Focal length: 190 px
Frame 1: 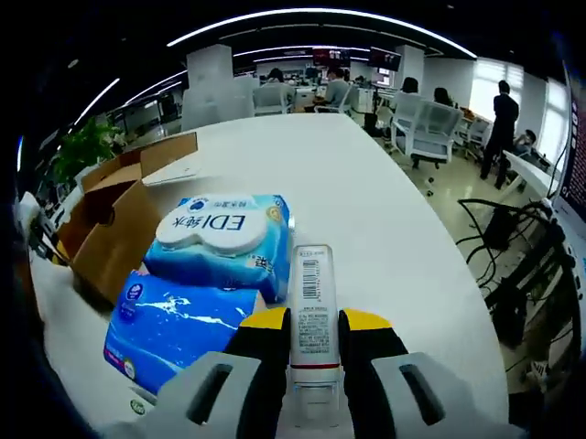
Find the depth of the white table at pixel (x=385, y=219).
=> Depth: 9.8 in.
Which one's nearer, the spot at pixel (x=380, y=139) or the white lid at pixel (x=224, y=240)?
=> That would be the white lid at pixel (x=224, y=240).
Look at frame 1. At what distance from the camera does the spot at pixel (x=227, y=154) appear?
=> It's about 17.7 in away.
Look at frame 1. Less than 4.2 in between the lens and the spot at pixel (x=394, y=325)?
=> no
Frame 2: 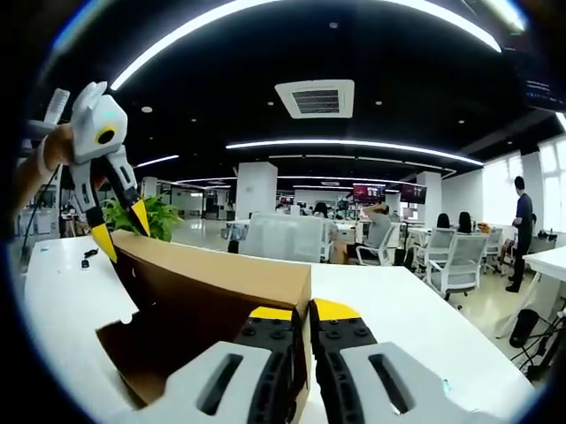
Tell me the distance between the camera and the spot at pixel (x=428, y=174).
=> Approximately 166.9 in.
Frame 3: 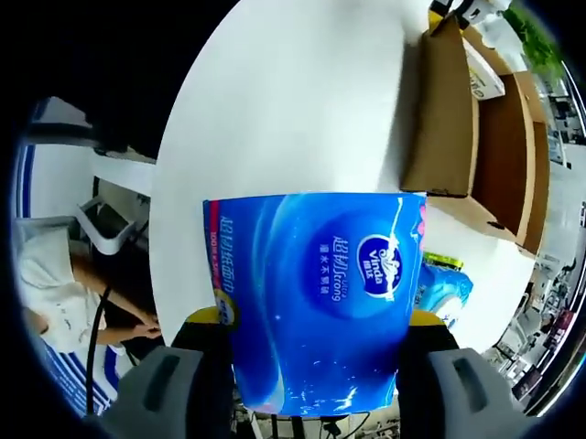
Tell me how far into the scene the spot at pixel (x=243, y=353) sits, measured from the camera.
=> That's 2.5 in.
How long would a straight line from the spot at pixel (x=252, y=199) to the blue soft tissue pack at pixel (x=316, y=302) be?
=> About 1.6 in.
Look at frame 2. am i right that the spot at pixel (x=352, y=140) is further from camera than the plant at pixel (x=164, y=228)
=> yes
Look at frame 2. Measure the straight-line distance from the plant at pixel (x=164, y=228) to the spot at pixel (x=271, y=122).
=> Best guess: 118.8 in.
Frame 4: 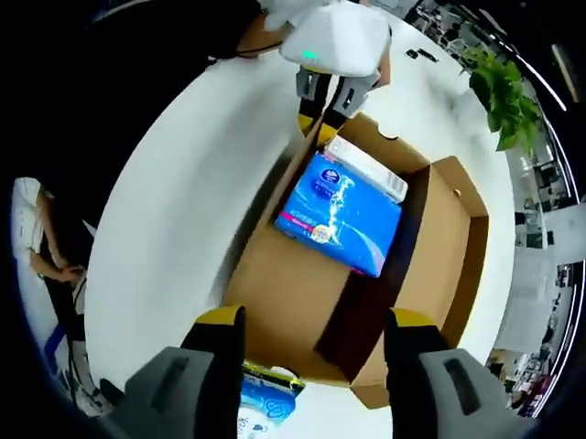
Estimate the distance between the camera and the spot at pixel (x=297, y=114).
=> Its depth is about 11.1 in.
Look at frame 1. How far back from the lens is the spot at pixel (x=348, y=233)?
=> Close to 9.1 in.
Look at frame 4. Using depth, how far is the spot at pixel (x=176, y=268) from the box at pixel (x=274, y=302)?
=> ~5.5 in
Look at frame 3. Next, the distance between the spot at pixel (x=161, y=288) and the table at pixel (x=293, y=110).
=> They're about 9.6 in apart.
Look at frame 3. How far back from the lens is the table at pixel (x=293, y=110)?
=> I'd estimate 6.2 in.
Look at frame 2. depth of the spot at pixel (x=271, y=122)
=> 121.0 in or so.
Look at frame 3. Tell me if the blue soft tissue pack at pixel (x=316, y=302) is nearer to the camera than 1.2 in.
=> no
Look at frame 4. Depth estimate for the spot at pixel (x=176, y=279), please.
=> About 8.1 in.
